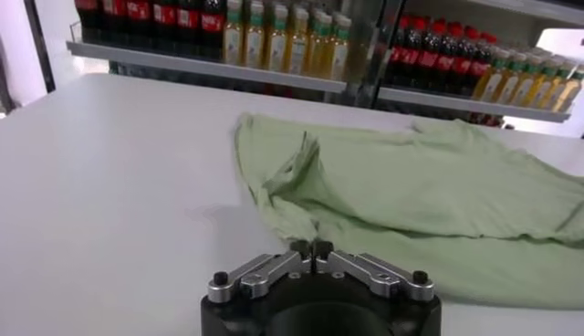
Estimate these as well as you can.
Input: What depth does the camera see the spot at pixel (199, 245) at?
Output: 9.9 inches
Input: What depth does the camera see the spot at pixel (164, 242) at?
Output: 9.8 inches
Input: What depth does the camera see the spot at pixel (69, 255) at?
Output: 8.8 inches
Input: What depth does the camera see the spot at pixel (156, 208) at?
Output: 11.0 inches
